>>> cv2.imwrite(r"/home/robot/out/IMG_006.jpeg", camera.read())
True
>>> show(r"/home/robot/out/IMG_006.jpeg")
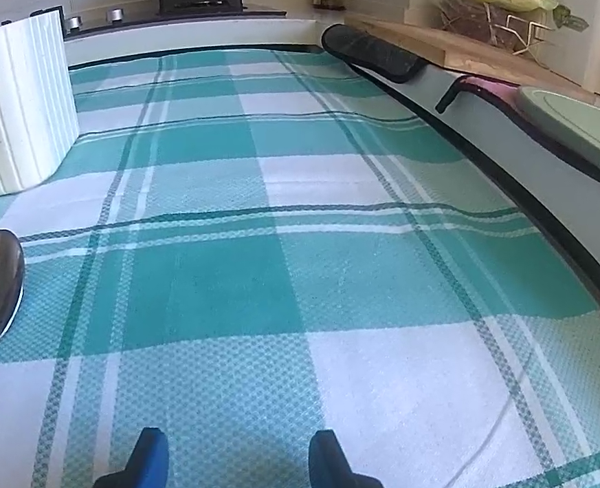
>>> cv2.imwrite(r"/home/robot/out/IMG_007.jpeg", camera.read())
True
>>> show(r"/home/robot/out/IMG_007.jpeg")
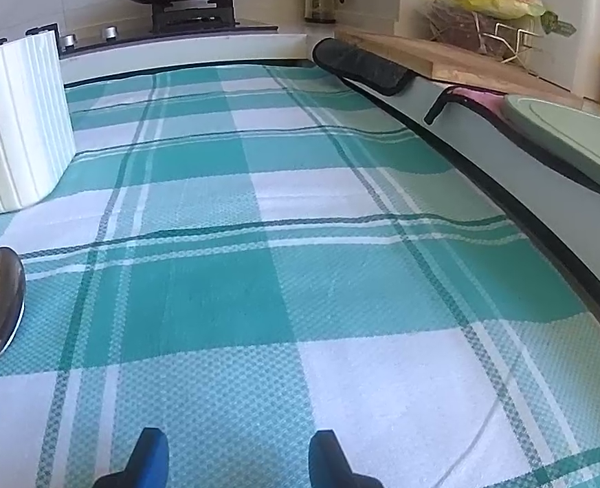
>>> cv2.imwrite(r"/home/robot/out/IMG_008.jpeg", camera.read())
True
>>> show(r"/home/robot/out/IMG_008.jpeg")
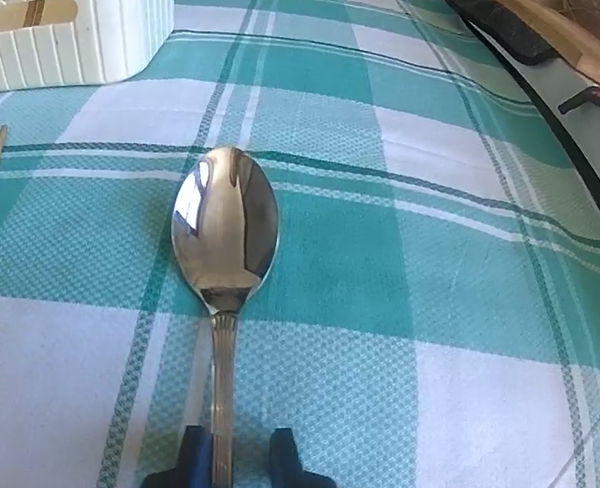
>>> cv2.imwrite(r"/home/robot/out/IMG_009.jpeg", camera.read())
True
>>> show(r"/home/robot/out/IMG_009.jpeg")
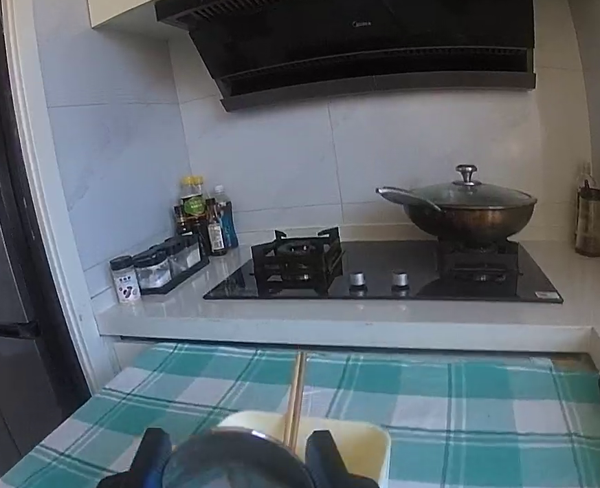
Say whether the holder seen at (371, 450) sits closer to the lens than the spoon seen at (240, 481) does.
nope
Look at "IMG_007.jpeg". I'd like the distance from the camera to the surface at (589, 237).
That's 20.7 cm.
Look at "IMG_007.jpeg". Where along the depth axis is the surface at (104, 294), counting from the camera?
Close to 19.1 cm.
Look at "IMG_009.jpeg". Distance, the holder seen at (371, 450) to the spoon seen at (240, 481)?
Approximately 28.5 cm.
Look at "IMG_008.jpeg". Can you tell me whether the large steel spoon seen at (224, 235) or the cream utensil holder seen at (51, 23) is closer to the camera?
The nearer one is the large steel spoon.
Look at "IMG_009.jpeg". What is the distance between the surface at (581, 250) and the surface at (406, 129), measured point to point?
That's roughly 59.4 cm.
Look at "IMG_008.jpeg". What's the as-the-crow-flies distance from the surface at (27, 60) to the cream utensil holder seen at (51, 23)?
It's about 3.5 cm.
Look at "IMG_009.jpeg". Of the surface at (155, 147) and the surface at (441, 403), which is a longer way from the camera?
The surface at (155, 147).
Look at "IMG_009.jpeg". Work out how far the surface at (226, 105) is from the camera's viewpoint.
Roughly 119.1 cm.
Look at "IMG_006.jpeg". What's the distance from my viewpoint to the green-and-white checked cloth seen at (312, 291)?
The depth is 18.6 cm.
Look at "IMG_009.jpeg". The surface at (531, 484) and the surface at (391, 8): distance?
That's roughly 99.6 cm.
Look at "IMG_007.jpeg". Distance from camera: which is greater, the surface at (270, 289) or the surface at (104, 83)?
The surface at (104, 83), it's more distant.
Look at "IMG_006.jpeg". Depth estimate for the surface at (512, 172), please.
Looks like 28.2 cm.
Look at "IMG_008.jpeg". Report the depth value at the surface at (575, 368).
The surface at (575, 368) sits about 15.9 cm away.
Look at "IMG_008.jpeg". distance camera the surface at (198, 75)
Approximately 26.2 cm.
